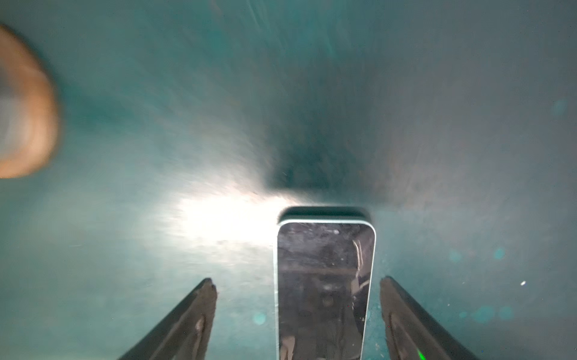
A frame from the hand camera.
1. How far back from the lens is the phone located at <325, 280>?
0.15 meters
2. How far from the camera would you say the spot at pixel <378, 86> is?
0.13 meters
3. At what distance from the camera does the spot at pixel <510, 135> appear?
0.13 meters
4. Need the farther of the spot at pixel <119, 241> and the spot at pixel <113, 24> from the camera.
the spot at pixel <119, 241>
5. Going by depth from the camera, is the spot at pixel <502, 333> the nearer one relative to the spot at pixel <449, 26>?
no
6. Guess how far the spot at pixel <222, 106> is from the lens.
0.13 meters
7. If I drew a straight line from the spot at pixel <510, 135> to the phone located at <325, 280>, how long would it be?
0.16 meters
